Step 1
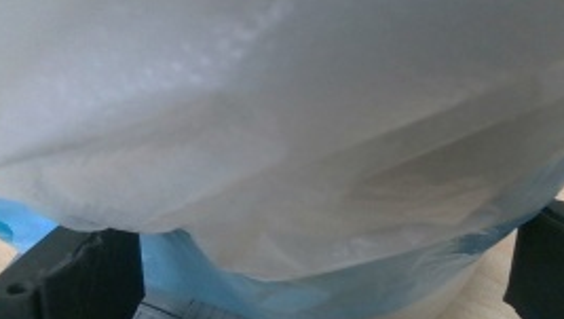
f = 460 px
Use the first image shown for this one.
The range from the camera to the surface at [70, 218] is 0.076 meters.
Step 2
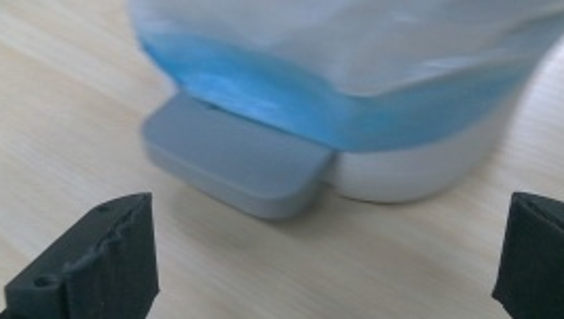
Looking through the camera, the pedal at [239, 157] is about 0.160 meters away.
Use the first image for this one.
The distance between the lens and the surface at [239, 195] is 0.067 meters.
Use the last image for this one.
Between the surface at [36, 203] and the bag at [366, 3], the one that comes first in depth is the bag at [366, 3].
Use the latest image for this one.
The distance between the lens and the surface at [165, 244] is 0.175 meters.
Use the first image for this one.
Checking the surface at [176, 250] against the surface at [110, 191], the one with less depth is the surface at [110, 191].
